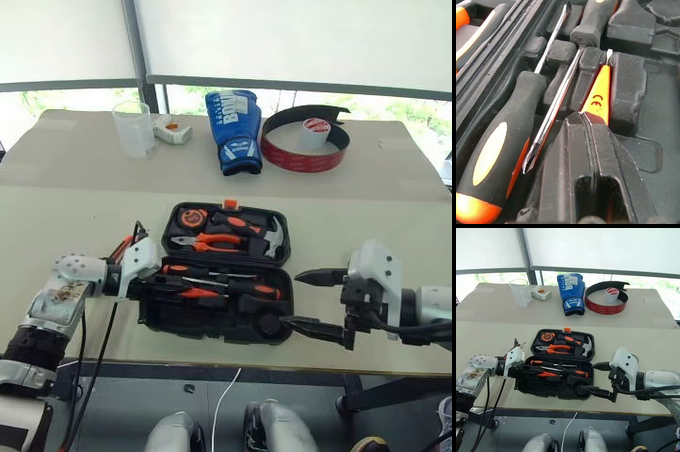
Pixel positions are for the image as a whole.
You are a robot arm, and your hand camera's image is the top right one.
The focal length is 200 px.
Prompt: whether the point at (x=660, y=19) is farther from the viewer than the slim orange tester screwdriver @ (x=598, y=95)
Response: yes

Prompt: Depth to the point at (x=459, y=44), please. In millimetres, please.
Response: Depth: 143 mm.

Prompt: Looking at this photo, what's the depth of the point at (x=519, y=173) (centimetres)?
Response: Approximately 9.8 cm.

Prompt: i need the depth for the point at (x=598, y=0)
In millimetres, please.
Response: Maybe 160 mm.

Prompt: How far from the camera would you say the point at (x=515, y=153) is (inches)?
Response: It's about 3.6 in away.

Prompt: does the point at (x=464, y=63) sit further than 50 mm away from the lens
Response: yes

